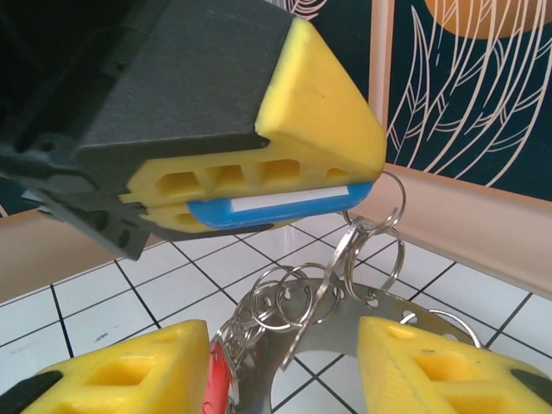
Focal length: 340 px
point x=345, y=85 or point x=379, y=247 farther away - Point x=379, y=247.
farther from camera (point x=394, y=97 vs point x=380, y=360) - Point x=394, y=97.
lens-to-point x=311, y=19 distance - 64.8cm.
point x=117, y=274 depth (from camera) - 56.0cm.
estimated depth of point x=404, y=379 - 6.1cm.
